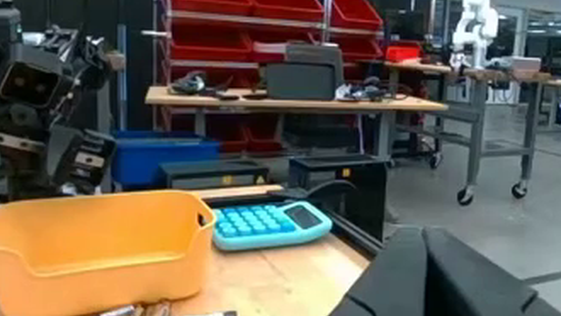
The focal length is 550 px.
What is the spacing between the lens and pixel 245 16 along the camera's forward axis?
343.8cm

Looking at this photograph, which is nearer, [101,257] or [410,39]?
[101,257]

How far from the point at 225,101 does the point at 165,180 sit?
74.5cm

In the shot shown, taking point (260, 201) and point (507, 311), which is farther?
point (260, 201)

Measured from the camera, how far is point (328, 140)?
3.267 metres

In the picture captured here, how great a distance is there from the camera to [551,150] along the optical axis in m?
4.913

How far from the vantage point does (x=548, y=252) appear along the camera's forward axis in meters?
2.701

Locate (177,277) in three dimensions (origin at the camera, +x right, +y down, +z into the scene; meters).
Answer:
(-0.093, 0.111, 0.532)

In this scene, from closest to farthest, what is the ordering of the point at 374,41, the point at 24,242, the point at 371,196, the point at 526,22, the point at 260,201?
the point at 24,242 < the point at 260,201 < the point at 371,196 < the point at 374,41 < the point at 526,22

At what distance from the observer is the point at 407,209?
10.950ft

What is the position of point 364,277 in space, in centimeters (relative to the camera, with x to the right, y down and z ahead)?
(1.3, 1.8, 8.1)

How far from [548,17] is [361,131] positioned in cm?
283.0

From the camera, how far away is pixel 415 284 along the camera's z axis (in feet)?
0.256

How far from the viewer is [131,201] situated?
24.59 inches

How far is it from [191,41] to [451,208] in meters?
1.910

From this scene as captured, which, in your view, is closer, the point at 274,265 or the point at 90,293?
the point at 90,293

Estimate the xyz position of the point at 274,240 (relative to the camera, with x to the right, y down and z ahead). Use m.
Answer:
(-0.004, 0.099, 0.670)

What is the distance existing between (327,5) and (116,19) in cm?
130.7

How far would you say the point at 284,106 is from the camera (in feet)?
9.516

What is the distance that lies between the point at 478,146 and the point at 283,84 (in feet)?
4.651

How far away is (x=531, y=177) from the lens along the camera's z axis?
410.7cm

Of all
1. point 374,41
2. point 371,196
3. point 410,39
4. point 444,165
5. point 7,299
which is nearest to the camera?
point 7,299

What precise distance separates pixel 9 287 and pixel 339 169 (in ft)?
6.837
